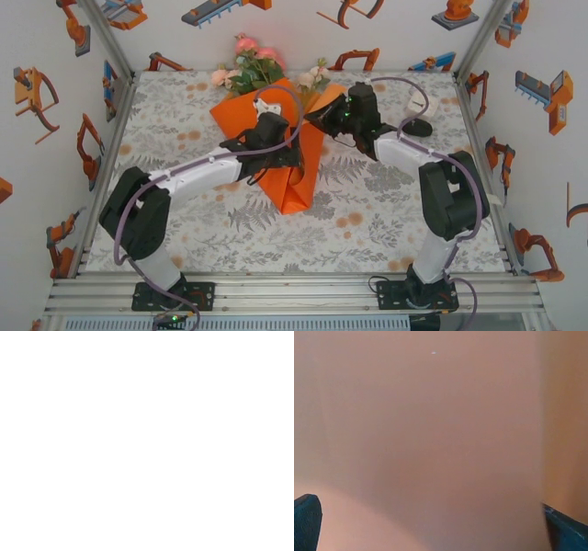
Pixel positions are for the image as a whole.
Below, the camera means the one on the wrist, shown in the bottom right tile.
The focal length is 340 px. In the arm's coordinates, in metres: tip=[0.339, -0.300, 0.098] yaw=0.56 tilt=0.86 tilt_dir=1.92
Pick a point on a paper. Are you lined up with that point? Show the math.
Paper: pixel (403, 380)
Where the gripper would land if lowered straight down: (390, 483)
Error right in the image: about 0.006 m
Error up in the image: about 0.067 m
Image right, in the arm's axes = (cos(yaw), sin(yaw)) = (cos(0.56), sin(0.56)) = (0.847, 0.531)
Image up, in the arm's axes = (-sin(yaw), cos(yaw)) = (-0.531, 0.847)
Move = error right * image right + error up * image up = 0.006 * (0.847, 0.531) + 0.067 * (-0.531, 0.847) = (-0.030, 0.060) m
New position = tip + move = (0.339, -0.300) + (-0.030, 0.060) = (0.309, -0.240) m
Length of the move = sqrt((-0.030)^2 + 0.060^2) = 0.067 m
Lined up (within 0.02 m)? 0.067 >= 0.02, so no
